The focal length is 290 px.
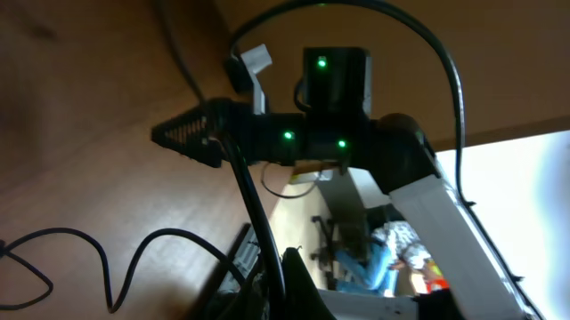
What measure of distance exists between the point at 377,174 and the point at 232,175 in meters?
0.442

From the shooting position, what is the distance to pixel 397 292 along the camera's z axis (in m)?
2.457

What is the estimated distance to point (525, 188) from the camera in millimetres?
2054

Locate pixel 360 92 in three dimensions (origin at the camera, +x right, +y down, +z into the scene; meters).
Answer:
(0.075, -0.068, 0.290)

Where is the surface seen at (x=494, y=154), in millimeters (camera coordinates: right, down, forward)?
(1474, -44, 2019)

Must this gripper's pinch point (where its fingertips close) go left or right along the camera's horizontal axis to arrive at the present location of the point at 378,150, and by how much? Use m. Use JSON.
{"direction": "right", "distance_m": 0.091}

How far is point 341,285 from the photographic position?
2625 mm

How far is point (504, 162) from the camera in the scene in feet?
6.634

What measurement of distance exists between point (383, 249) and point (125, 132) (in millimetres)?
2282

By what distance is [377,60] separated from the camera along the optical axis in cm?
72.2

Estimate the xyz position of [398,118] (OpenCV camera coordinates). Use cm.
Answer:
(11.6, -4.3, 29.6)

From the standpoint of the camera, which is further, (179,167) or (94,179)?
(179,167)

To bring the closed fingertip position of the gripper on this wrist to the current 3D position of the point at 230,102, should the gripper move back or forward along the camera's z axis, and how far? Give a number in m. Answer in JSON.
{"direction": "forward", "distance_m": 0.185}

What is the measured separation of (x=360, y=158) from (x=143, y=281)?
1.250 feet

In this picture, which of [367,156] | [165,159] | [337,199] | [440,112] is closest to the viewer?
[367,156]

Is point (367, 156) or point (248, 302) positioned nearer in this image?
point (248, 302)

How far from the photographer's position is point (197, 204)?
56.7 cm

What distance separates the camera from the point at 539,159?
194.7 cm

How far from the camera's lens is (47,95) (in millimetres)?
388

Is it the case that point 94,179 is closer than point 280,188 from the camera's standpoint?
Yes

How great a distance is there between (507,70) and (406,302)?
0.570m

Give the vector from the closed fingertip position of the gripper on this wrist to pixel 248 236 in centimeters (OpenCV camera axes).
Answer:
(-8.3, 13.5, 55.2)

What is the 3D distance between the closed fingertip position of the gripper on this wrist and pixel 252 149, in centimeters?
21.4

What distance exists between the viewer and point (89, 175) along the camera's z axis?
1.348ft

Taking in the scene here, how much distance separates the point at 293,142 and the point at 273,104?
1.985ft

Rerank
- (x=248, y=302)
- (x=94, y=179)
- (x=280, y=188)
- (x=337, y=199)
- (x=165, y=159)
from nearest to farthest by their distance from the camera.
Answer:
1. (x=248, y=302)
2. (x=94, y=179)
3. (x=165, y=159)
4. (x=280, y=188)
5. (x=337, y=199)

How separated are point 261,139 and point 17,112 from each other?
0.314 m
